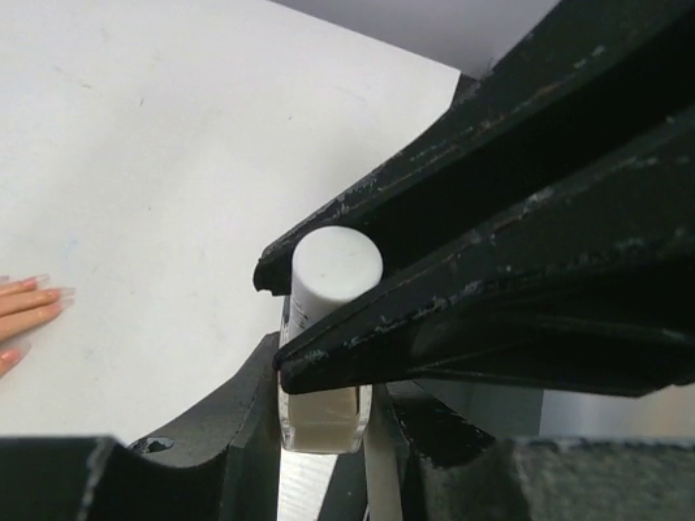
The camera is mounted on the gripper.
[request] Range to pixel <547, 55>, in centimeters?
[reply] 8.6 centimeters.
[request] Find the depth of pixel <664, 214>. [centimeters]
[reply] 6.8 centimeters.
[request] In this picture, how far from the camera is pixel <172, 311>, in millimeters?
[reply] 459 millimeters.
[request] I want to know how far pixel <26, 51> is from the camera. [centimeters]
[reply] 60.6 centimeters.
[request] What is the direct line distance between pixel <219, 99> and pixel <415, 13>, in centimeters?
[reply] 33.0 centimeters.
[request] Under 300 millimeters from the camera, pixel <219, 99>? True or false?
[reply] False.
